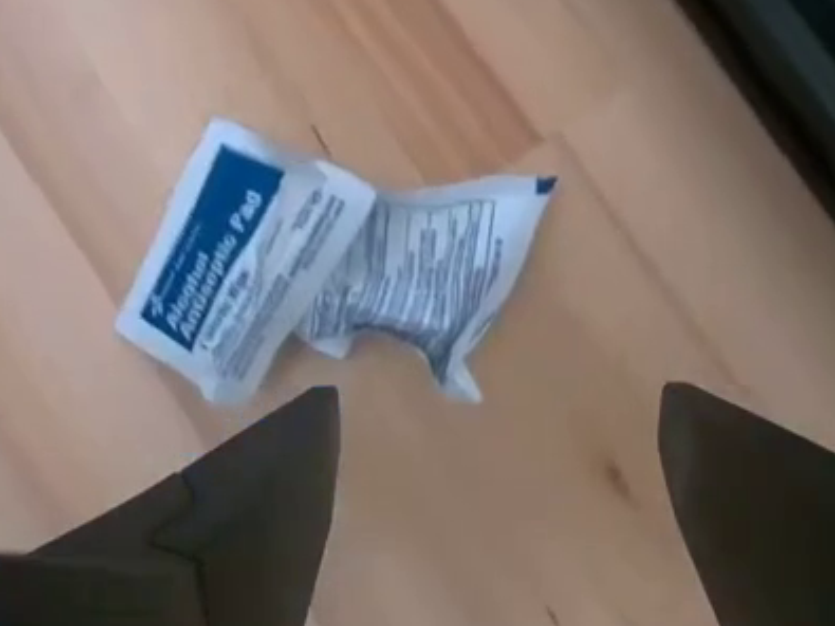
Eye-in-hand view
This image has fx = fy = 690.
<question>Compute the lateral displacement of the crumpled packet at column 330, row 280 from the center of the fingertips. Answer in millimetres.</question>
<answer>Left: 32 mm.</answer>
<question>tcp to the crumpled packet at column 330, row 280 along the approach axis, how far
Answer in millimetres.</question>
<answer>~29 mm.</answer>
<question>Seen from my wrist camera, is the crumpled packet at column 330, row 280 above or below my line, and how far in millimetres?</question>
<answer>Up: 12 mm.</answer>
